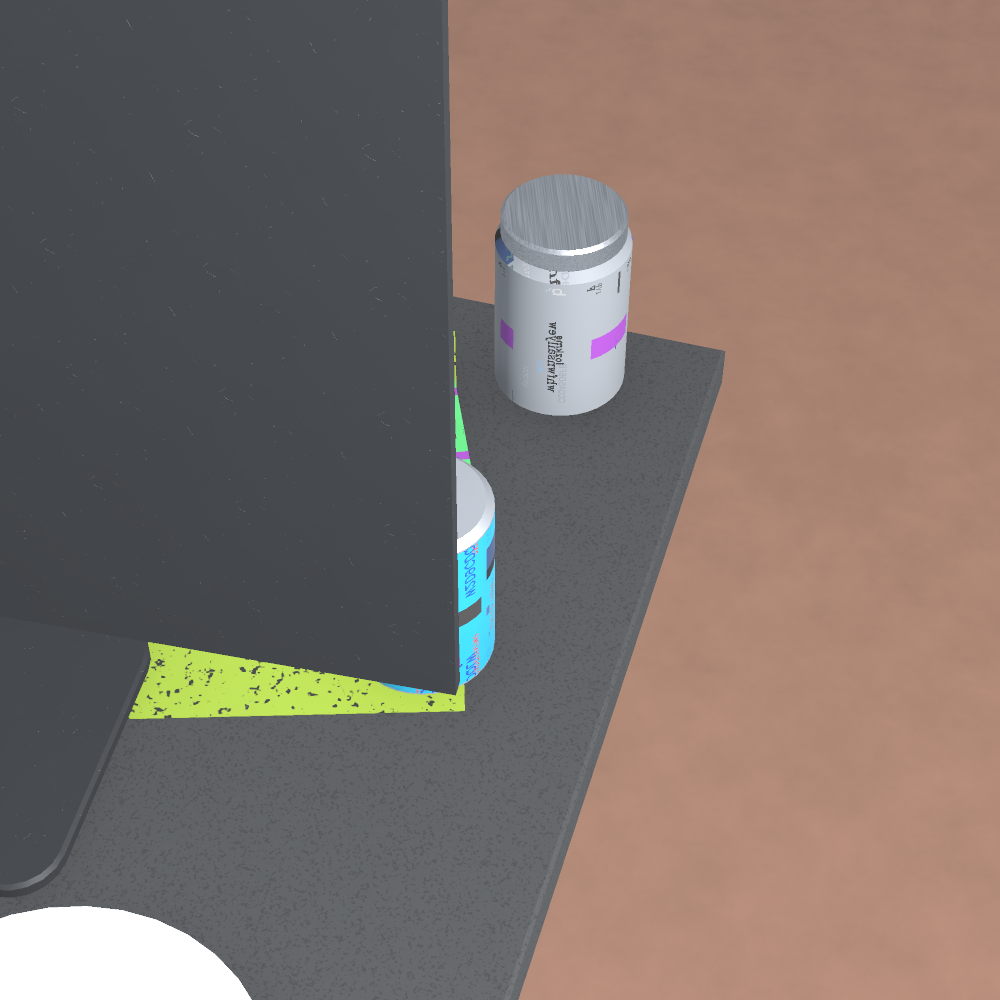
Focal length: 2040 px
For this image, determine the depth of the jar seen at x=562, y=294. Around 1.11m.
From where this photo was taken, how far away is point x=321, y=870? Around 0.97m.
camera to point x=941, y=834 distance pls Around 1.79m.
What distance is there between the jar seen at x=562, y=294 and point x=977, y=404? Around 1.15m.
